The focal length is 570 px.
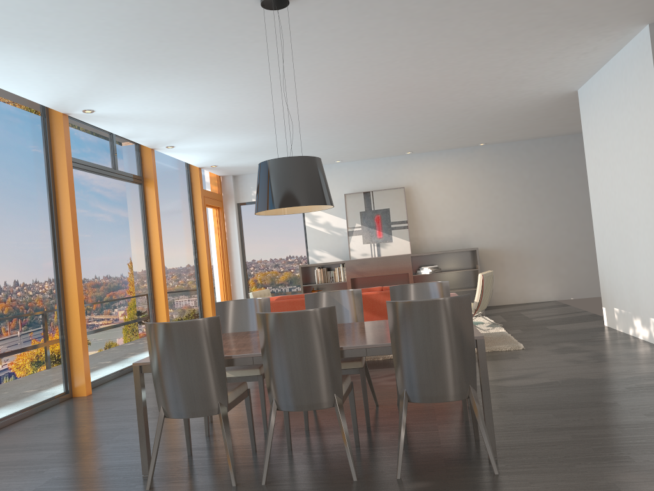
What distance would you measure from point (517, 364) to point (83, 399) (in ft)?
14.9

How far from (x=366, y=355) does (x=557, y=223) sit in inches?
343

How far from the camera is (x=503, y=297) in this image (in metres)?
11.0

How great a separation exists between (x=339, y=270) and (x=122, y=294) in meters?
4.43

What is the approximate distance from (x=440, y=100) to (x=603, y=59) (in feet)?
6.35

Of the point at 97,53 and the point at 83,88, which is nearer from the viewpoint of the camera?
the point at 97,53

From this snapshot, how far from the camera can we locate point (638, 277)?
6.20 meters

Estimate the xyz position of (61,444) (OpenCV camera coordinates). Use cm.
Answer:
(-208, 159, 443)

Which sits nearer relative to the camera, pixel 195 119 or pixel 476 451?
pixel 476 451

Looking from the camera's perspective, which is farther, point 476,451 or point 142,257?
point 142,257

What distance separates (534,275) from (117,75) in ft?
28.0

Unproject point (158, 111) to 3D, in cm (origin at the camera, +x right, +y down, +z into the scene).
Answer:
(-197, -151, 663)

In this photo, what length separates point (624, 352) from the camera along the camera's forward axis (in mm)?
5715

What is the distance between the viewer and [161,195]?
30.1 ft

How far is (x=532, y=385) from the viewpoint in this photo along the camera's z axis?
481 cm

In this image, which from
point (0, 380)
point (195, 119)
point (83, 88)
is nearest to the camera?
point (0, 380)

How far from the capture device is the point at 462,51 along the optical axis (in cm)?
561

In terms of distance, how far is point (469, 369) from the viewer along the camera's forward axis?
315 centimetres

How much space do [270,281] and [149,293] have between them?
12.0 feet

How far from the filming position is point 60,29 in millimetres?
4254

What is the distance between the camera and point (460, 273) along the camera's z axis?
36.1 ft

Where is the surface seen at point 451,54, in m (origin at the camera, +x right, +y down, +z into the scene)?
(1.24, -1.86, 5.67)

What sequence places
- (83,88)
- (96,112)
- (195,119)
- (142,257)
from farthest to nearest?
(142,257) → (195,119) → (96,112) → (83,88)
